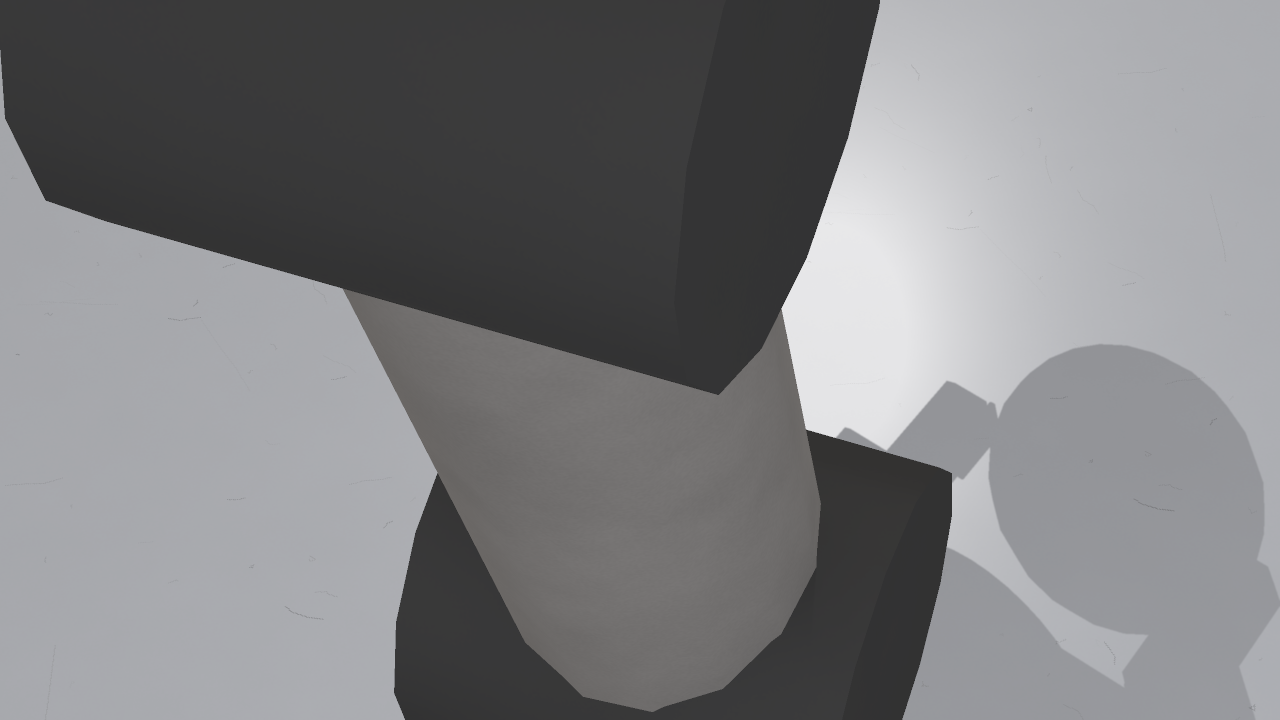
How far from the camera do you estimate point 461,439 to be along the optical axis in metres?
0.480

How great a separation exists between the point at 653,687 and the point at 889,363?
337mm

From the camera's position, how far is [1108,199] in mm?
959

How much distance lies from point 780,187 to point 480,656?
0.747ft

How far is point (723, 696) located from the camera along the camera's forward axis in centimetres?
59.5

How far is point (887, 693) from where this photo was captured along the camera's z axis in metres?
0.638

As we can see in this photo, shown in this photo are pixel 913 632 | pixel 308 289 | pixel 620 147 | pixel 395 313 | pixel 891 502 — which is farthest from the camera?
pixel 308 289

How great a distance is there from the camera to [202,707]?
81.9 centimetres

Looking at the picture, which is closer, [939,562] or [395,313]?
[395,313]

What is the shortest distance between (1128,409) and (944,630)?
4.24 inches

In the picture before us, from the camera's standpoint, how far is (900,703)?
2.172 ft

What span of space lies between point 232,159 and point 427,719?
272 millimetres

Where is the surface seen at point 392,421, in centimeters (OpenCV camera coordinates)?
(-7.8, 1.9, 89.4)

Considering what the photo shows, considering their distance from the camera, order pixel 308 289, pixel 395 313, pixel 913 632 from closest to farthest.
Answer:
pixel 395 313
pixel 913 632
pixel 308 289

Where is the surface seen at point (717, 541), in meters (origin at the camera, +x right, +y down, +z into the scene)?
(0.014, 0.034, 0.531)

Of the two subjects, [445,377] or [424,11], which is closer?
[424,11]

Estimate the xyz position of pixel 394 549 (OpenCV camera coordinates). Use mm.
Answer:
(-74, 57, 858)

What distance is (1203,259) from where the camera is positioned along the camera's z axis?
0.939 meters

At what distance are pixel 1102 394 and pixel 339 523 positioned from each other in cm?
24.2

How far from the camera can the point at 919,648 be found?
66.7 centimetres

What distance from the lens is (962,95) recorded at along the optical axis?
996 millimetres

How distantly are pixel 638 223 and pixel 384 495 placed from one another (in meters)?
0.517

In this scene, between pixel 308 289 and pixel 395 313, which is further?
pixel 308 289
